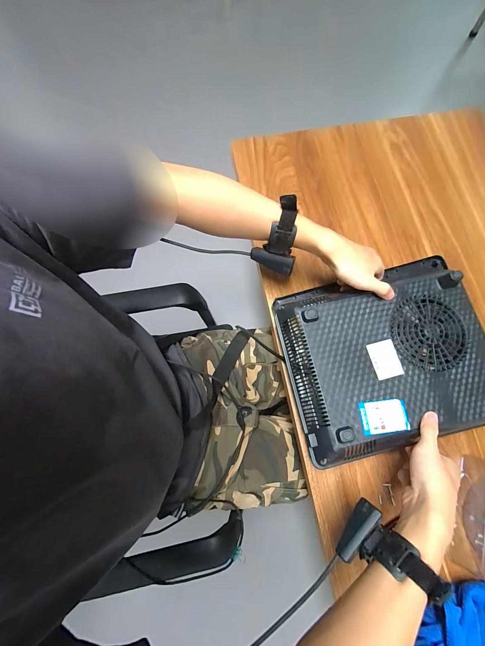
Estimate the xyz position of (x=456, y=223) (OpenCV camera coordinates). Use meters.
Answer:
(0.442, -0.197, 0.536)

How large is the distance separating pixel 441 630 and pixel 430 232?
2.138ft

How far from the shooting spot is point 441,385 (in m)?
0.362

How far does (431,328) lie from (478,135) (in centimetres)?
51.1

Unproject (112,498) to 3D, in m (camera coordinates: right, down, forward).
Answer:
(-0.137, 0.190, 0.266)

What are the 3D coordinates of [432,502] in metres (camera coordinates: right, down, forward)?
(0.205, 0.195, 0.245)

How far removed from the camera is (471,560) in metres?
0.332

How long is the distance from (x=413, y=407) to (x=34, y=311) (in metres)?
0.460

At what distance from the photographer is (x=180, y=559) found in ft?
1.387

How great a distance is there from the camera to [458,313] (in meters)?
0.404

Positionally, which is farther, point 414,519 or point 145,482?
point 145,482

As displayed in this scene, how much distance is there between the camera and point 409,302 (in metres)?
0.409

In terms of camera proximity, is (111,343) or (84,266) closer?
(111,343)

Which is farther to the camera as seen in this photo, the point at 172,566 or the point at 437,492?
the point at 172,566

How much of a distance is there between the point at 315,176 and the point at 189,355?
1.544ft

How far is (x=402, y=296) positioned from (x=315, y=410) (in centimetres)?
23.4

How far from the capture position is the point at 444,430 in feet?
1.191

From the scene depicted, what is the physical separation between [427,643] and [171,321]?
0.790 metres

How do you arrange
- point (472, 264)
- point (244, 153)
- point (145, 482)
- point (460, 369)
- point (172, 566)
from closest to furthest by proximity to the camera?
point (145, 482) → point (460, 369) → point (172, 566) → point (472, 264) → point (244, 153)

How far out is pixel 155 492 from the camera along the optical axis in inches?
13.11

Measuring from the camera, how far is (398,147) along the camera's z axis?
1.956 ft

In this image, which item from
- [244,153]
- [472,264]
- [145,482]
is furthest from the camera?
[244,153]

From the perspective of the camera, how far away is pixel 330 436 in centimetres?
34.0
